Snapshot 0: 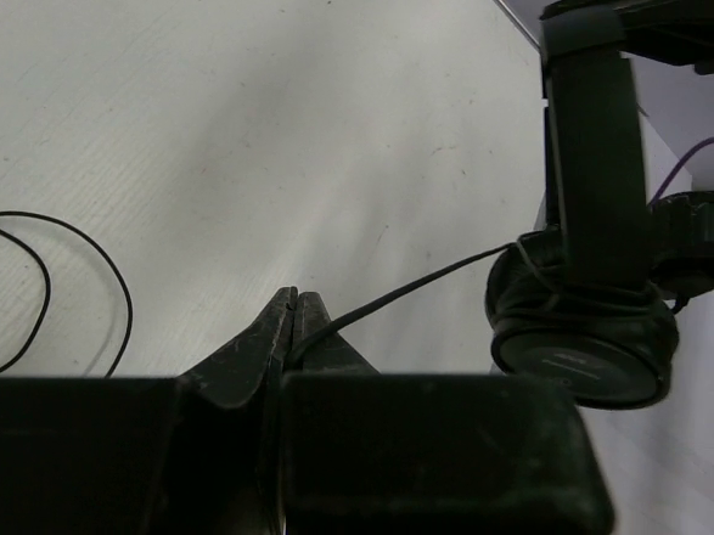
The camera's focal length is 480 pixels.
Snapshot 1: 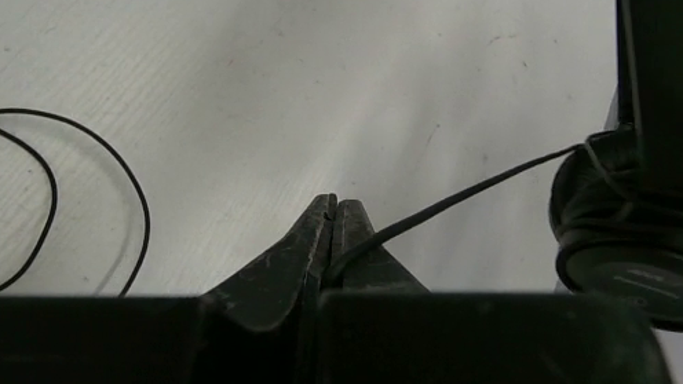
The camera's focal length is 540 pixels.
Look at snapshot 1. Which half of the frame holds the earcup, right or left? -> right
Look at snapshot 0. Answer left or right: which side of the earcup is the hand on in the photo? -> left
